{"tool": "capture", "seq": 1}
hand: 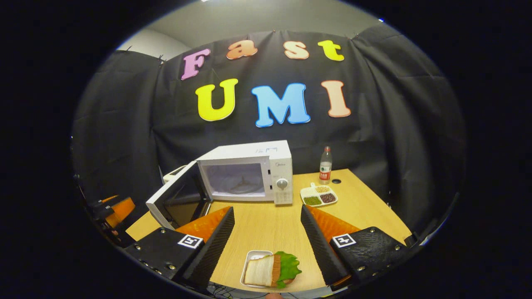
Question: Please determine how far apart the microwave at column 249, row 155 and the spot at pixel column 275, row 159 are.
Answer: 111 millimeters

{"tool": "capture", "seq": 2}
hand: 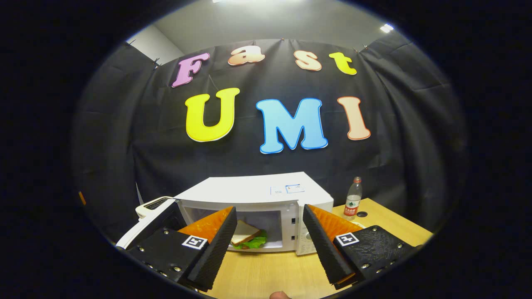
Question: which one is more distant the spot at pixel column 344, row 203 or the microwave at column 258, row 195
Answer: The spot at pixel column 344, row 203

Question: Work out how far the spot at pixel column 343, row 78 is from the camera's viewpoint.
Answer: 631 millimeters

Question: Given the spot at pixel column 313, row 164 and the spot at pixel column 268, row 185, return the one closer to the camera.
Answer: The spot at pixel column 268, row 185

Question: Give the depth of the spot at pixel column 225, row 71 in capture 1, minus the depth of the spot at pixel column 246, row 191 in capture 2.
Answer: 377 millimeters

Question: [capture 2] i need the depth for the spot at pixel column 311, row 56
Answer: 641 millimeters

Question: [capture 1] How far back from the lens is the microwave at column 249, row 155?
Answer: 525 millimeters

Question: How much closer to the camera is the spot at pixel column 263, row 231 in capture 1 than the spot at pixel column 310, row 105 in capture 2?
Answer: 248 millimeters

